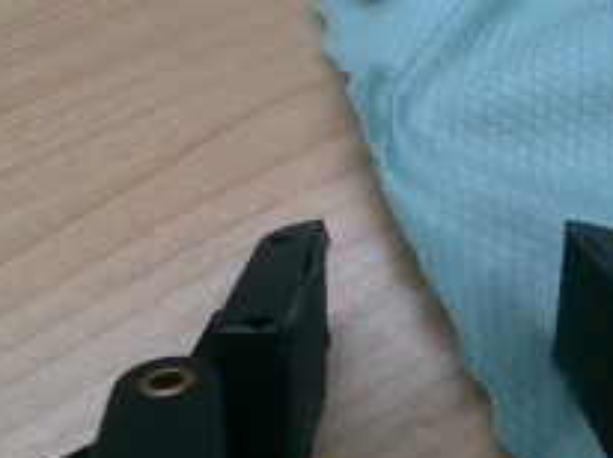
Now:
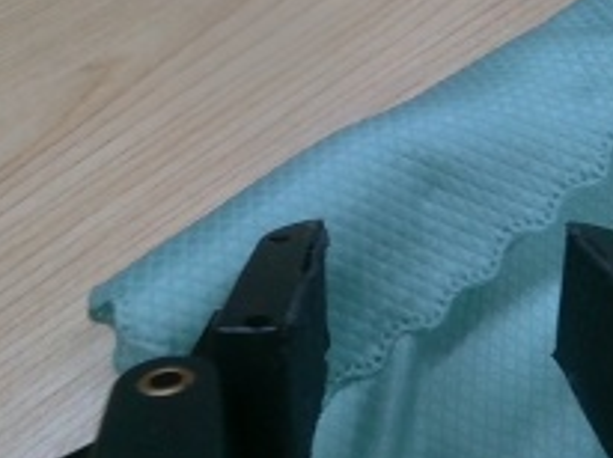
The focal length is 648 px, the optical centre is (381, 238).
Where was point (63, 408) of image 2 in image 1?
[269, 35]
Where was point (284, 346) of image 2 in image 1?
on the gripper
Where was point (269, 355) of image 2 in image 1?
on the gripper
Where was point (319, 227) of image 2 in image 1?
on the gripper
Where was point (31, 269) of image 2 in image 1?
out of view
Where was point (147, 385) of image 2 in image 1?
on the gripper
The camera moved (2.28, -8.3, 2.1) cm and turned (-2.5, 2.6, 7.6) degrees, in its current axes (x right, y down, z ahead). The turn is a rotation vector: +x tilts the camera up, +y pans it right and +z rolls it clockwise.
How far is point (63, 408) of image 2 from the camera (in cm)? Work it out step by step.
Match in image 1: (269, 35)
Lens distortion: small
Without the rotation = (269, 35) rotated by (2.5, -2.6, -7.6) degrees = (208, 20)
Parallax in y = 20 - 408 = -388 px
Pixels from centre = 20 - 238 = -218 px
Depth = (focal length * move down - pixels from centre * move ahead) / parallax = (648 * (-8.3) - (-218) * 2.1) / (-388) = (-5378.4 - (-457.8)) / (-388) = -4920.6 / (-388) = 12.7 cm
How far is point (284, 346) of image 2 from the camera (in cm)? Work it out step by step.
Match in image 1: it moves with the camera, so can't triangulate
Depth by eye ≈ 7.2 cm
